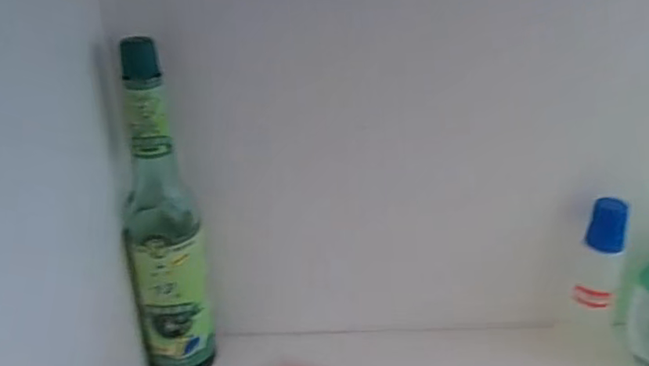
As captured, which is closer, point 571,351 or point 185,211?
point 185,211

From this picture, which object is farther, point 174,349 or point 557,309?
point 557,309

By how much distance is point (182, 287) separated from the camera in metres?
0.39

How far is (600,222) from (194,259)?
0.28m

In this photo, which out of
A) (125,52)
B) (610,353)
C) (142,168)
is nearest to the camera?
(125,52)

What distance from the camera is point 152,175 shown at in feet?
1.21

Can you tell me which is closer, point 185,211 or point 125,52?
point 125,52

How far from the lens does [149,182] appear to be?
0.37 metres

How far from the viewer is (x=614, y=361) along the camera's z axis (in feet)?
1.43

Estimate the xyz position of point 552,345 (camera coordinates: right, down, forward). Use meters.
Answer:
(0.177, 0.126, 0.453)

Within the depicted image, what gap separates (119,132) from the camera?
37.5cm

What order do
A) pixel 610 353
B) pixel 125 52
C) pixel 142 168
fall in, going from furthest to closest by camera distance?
pixel 610 353, pixel 142 168, pixel 125 52

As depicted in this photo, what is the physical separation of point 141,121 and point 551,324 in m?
0.34

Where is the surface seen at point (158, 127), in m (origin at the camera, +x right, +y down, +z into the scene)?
(-0.102, -0.034, 0.350)

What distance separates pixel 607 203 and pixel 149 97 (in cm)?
31.0

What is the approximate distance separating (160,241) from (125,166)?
2.24 inches

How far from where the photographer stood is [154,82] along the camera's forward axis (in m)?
0.35

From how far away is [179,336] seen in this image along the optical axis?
1.316 feet

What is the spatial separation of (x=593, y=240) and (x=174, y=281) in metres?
0.29

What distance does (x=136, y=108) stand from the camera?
0.34 meters

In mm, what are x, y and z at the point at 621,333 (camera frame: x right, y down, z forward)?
(221, 112, 435)

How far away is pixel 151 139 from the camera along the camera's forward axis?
0.35m

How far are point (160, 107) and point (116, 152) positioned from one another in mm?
52
